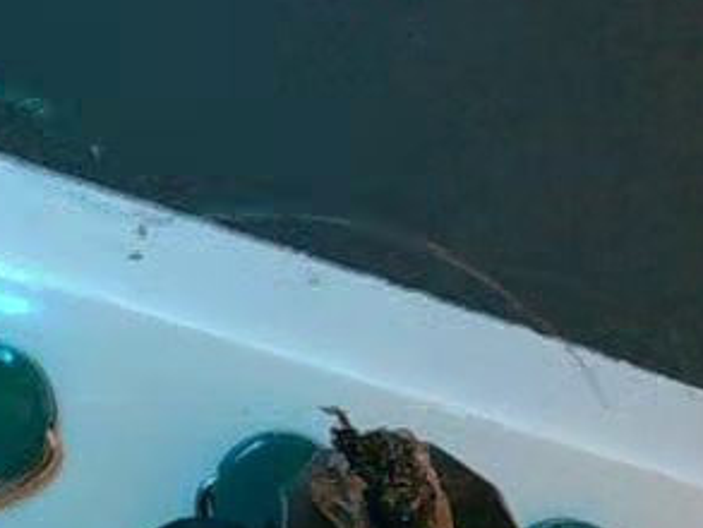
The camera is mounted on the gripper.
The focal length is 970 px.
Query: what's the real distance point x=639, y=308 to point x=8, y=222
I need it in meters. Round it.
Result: roughly 0.10 meters
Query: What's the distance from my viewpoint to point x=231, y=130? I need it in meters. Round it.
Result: roughly 0.15 meters
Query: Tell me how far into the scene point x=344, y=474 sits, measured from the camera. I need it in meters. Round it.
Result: roughly 0.09 meters
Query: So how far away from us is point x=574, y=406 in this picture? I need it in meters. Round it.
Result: roughly 0.15 meters
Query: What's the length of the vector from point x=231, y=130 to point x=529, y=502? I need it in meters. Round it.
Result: roughly 0.07 meters
